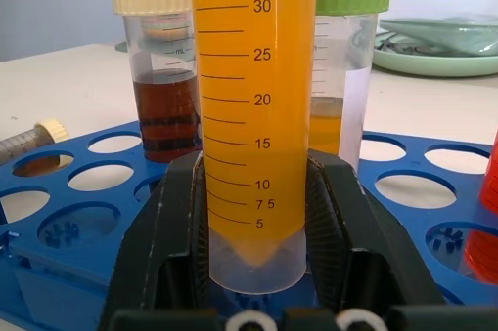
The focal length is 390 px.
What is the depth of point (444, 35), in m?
0.417
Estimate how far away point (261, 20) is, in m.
0.078
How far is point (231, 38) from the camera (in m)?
0.081
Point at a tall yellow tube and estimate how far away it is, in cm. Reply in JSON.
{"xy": [251, 72], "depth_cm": 8.2}
